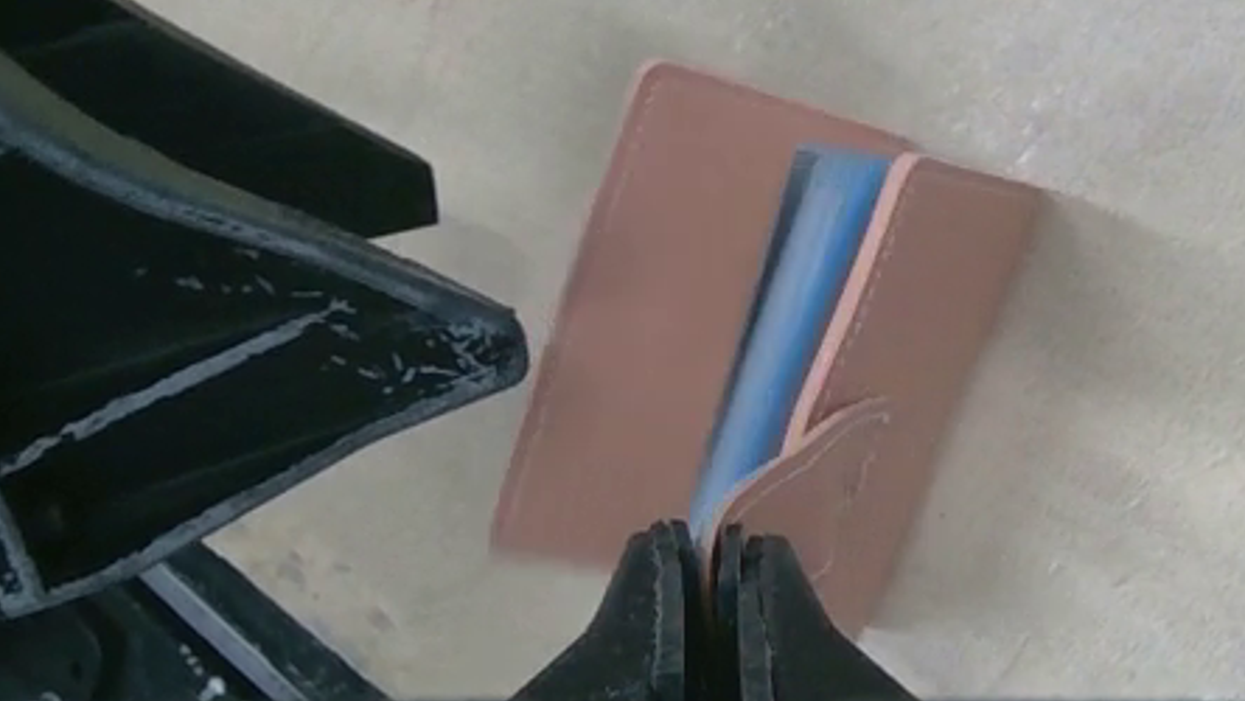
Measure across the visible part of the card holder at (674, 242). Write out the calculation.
Physical size ≈ 8.3 cm
Edges: (565, 295), (946, 427)
Apparent size = √((946 − 565)² + (427 − 295)²) = 403 px
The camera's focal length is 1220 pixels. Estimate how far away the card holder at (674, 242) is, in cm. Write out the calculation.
Depth = focal length × physical size / apparent size = 1220 × 8.3 / 403 = 25.1 cm
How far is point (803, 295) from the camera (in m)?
0.236
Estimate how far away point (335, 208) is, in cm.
24.8
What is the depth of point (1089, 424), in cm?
24.2
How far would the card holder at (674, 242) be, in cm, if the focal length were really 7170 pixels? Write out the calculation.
Depth = focal length × physical size / apparent size = 7170 × 8.3 / 403 = 147.7 cm
